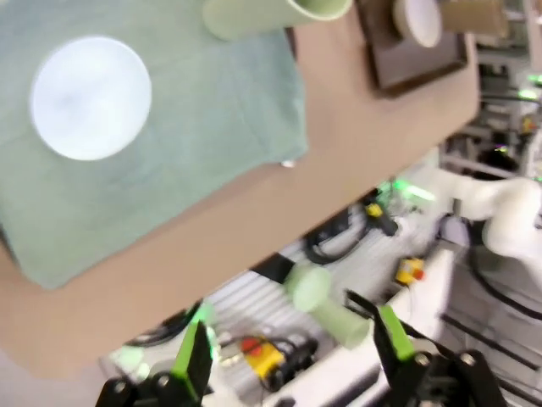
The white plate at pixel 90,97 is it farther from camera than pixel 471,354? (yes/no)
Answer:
Yes
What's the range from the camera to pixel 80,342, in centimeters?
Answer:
It's about 32.0 cm away.
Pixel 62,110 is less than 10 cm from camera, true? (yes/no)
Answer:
No
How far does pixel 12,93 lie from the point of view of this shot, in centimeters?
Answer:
About 20.2 cm.
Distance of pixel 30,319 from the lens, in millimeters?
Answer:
About 278 mm.
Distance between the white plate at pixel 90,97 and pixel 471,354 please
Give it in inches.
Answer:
Just about 12.8 in.
